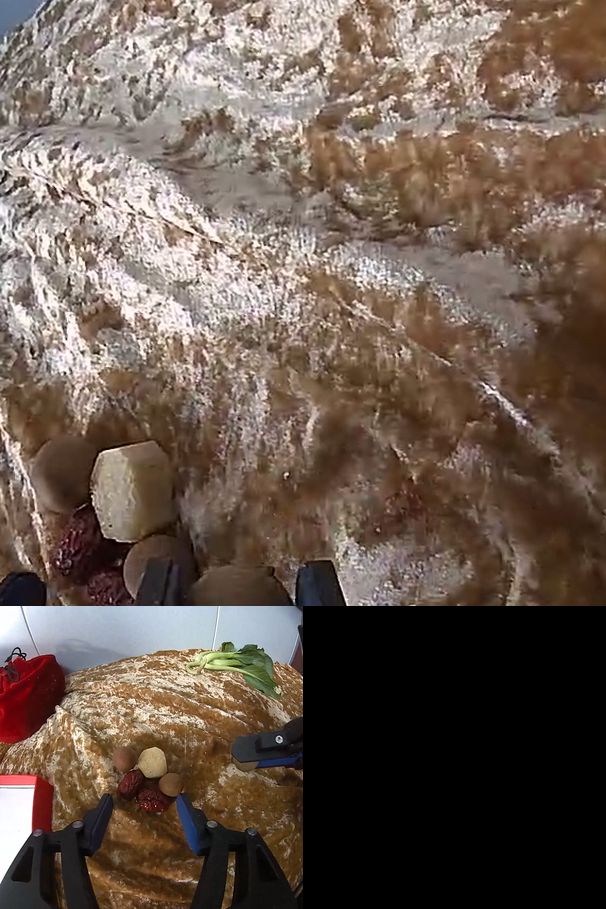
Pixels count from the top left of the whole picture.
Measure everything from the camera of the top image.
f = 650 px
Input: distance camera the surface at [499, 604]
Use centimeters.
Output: about 11.9 cm
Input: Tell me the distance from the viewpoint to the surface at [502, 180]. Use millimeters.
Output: about 133 mm
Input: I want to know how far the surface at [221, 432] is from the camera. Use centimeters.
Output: about 17.4 cm
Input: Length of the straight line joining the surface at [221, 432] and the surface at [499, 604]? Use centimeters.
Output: about 8.8 cm
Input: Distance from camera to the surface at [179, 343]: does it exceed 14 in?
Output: no
